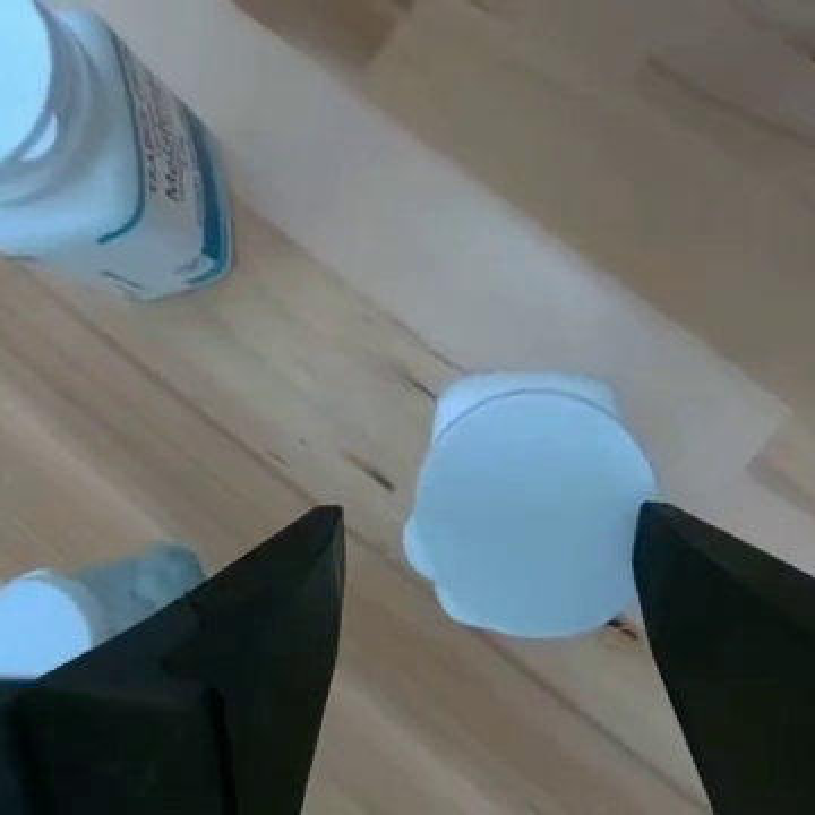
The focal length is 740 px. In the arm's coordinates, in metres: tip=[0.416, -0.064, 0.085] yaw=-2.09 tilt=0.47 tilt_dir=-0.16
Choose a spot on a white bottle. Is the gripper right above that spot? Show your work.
White bottle: at (12, 105)
Where the gripper would land: (501, 535)
Error right in the image ≈ -0.084 m
Error up in the image ≈ 0.074 m
Image right, in the arm's axes = (cos(yaw), sin(yaw)) = (cos(-2.09), sin(-2.09)) = (-0.496, -0.868)
Image up, in the arm's axes = (-sin(yaw), cos(yaw)) = (0.868, -0.496)
Move = error right × image right + error up × image up = -0.084 × (-0.496, -0.868) + 0.074 × (0.868, -0.496) = (0.106, 0.036) m
New position = tip + move = (0.416, -0.064) + (0.106, 0.036) = (0.522, -0.028) m
Distance to move = √(0.106² + 0.036²) = 0.112 m
Lined up (within 0.02 m)? 0.112 ≥ 0.02, so no
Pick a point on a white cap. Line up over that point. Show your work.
White cap: at (41, 623)
Where the gripper would land: (501, 535)
Error right in the image ≈ -0.094 m
Error up in the image ≈ -0.020 m
Image right, in the arm's axes = (cos(yaw), sin(yaw)) = (cos(-2.09), sin(-2.09)) = (-0.496, -0.868)
Image up, in the arm's axes = (-sin(yaw), cos(yaw)) = (0.868, -0.496)
Move = error right × image right + error up × image up = -0.094 × (-0.496, -0.868) + (-0.020) × (0.868, -0.496) = (0.029, 0.092) m
New position = tip + move = (0.416, -0.064) + (0.029, 0.092) = (0.445, 0.028) m
Distance to move = √(0.029² + 0.092²) = 0.096 m
Lined up before moving (within 0.02 m)? 0.096 ≥ 0.02, so no
